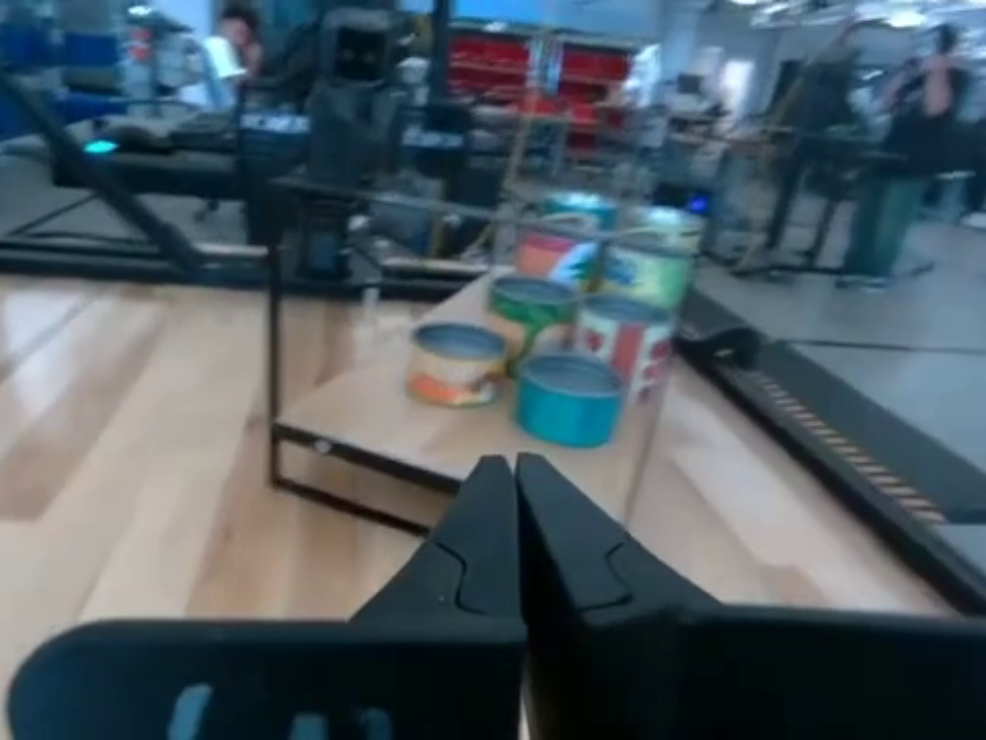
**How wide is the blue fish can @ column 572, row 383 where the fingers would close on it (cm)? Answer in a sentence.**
For the blue fish can @ column 572, row 383, the width is 6.0 cm.

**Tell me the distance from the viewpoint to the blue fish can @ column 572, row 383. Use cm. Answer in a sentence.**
In camera coordinates, the blue fish can @ column 572, row 383 has a depth of 40.1 cm.

